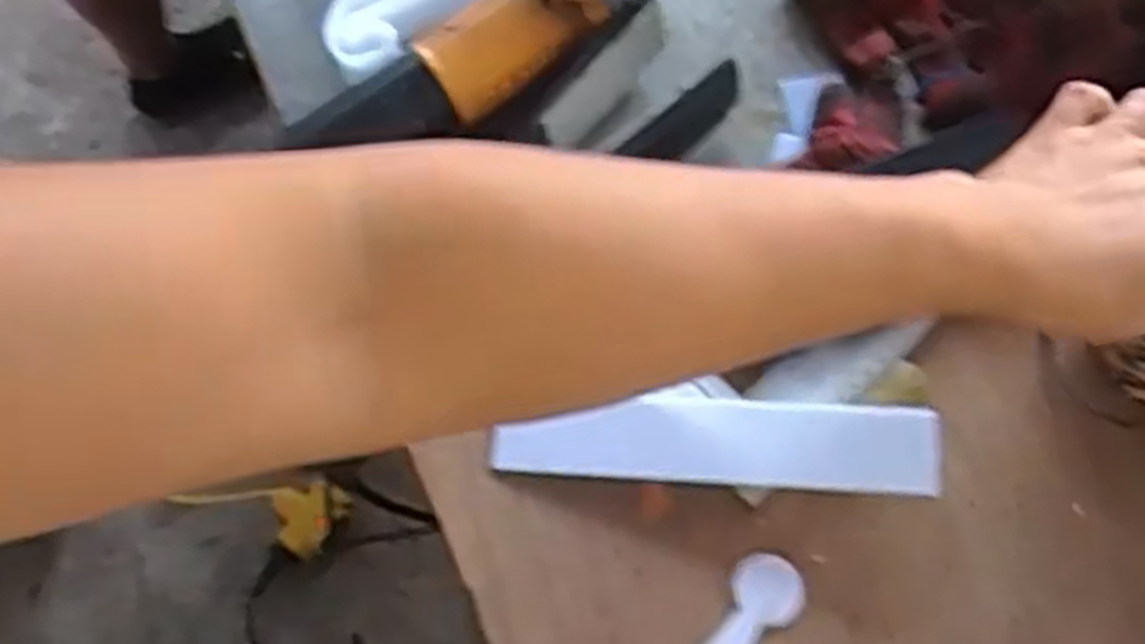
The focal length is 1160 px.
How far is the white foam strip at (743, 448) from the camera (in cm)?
55.4
